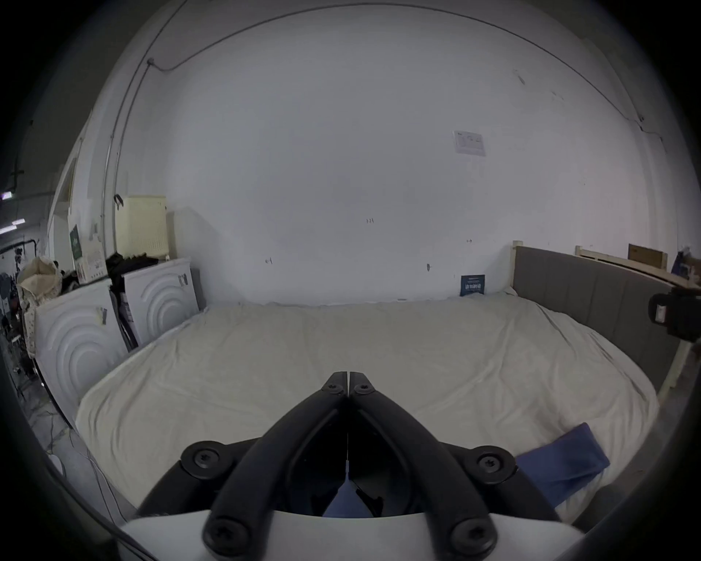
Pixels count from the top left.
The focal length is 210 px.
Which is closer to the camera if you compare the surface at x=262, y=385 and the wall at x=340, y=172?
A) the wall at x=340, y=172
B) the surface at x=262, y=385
B
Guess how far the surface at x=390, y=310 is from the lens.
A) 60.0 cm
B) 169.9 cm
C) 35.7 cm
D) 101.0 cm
D
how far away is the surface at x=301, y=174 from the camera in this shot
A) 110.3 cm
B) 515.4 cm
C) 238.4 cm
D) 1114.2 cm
A
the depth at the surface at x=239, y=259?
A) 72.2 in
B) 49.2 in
B
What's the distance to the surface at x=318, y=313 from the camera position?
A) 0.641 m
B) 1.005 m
B
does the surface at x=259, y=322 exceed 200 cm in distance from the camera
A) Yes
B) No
B
